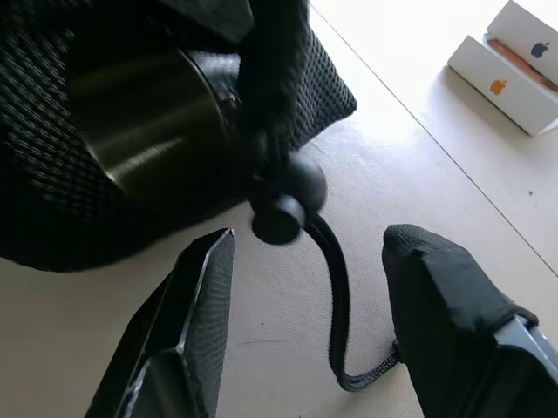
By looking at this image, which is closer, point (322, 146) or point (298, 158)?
point (298, 158)

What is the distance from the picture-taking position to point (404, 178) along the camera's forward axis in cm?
19.0

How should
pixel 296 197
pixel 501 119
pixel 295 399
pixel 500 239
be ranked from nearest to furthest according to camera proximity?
pixel 296 197, pixel 295 399, pixel 500 239, pixel 501 119

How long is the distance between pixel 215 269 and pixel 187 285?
0.013 metres

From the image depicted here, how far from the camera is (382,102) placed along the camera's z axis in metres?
0.220

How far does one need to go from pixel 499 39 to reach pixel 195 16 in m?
0.283

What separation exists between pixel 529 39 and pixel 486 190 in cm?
13.7

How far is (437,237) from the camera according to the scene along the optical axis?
0.262 feet

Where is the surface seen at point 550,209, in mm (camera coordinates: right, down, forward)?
(169, 0, 208)

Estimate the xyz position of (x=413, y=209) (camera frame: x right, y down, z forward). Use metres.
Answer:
(0.073, 0.000, 0.180)

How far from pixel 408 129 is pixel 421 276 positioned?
166 mm

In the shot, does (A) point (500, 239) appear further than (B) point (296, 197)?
Yes

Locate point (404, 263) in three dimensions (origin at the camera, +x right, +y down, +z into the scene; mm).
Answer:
(30, 12, 78)

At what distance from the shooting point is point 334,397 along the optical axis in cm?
12.9

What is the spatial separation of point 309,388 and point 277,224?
7.8 centimetres

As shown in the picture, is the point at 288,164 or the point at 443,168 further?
the point at 443,168

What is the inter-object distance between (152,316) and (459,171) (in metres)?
0.198

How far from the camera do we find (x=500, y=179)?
209 millimetres

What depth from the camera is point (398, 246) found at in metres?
0.083

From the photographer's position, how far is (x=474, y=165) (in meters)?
0.210

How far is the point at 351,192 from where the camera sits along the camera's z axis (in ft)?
0.575

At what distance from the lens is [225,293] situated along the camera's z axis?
0.088 meters

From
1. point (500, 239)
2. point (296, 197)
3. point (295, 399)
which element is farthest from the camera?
point (500, 239)
